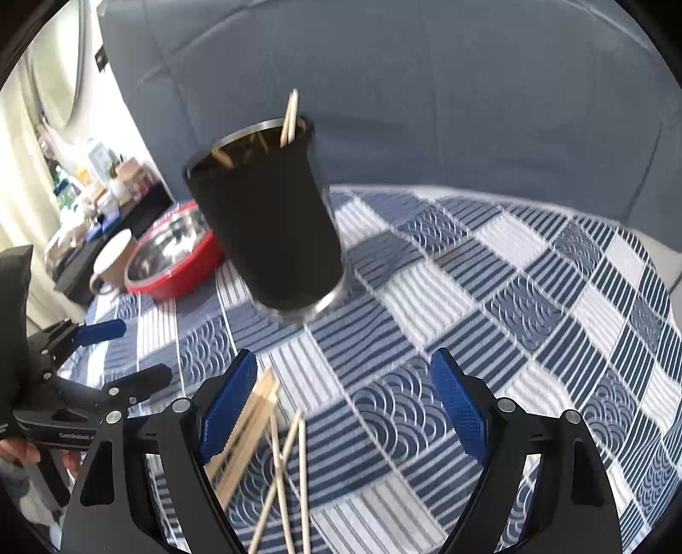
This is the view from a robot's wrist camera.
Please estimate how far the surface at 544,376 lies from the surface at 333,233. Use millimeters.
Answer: 225 mm
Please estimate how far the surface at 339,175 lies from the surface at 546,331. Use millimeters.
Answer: 344 mm
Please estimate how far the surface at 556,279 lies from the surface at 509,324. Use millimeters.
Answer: 96 mm
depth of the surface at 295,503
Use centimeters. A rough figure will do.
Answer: 15 cm
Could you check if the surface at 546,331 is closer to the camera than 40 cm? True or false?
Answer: true
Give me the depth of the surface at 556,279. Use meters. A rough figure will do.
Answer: 0.22 m
